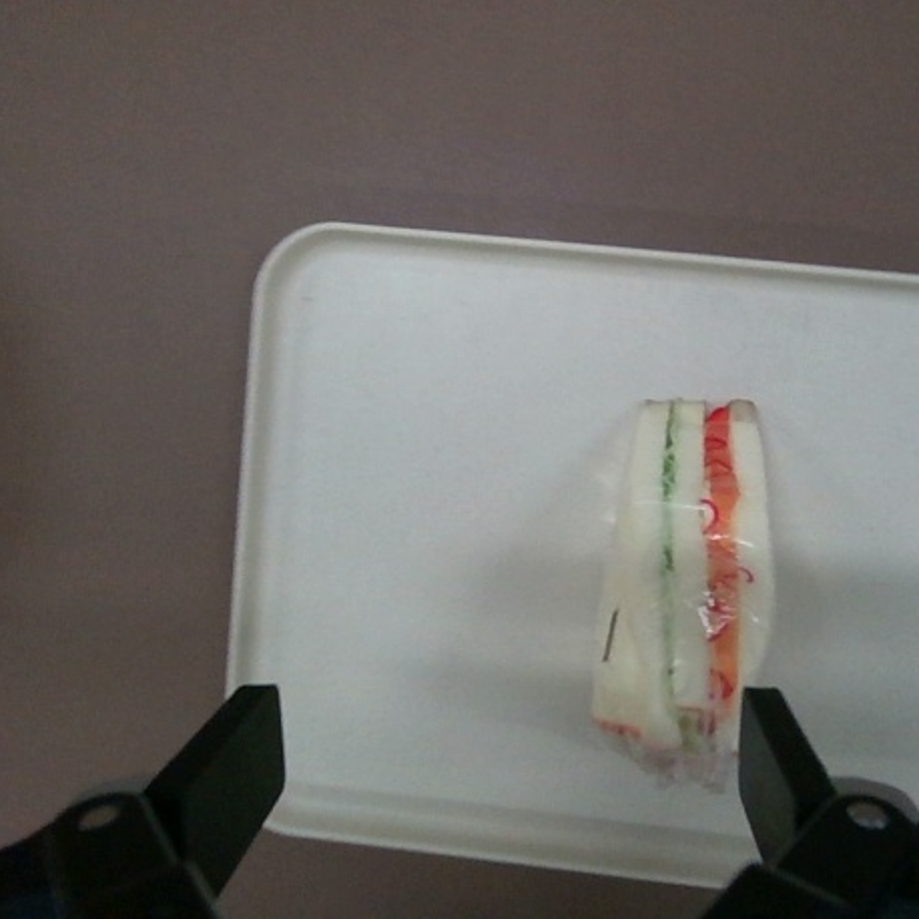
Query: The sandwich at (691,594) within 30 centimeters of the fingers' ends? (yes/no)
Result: yes
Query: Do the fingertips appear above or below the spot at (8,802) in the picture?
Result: above
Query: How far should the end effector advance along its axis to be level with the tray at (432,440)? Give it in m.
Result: 0.180 meters
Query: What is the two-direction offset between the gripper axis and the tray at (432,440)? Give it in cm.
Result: 4.9 centimeters to the left / 2.6 centimeters up
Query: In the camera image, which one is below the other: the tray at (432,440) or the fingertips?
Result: the fingertips
